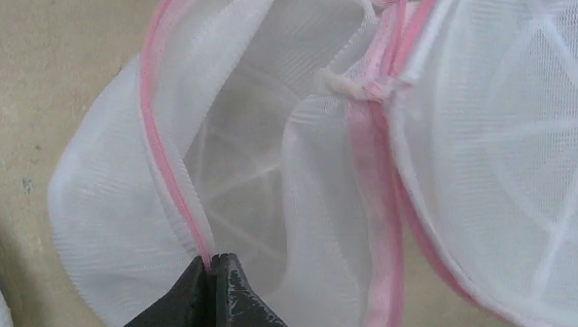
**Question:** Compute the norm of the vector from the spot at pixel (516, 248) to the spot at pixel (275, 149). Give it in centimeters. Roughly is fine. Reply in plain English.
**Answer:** The Euclidean distance from the spot at pixel (516, 248) to the spot at pixel (275, 149) measures 12 centimetres.

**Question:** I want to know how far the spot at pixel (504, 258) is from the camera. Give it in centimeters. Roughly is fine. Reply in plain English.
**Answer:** In camera coordinates, the spot at pixel (504, 258) has a depth of 16 centimetres.

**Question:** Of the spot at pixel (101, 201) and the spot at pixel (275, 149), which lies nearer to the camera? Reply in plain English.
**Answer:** Measured from the camera, the closer of the spot at pixel (101, 201) and the spot at pixel (275, 149) is the spot at pixel (101, 201).

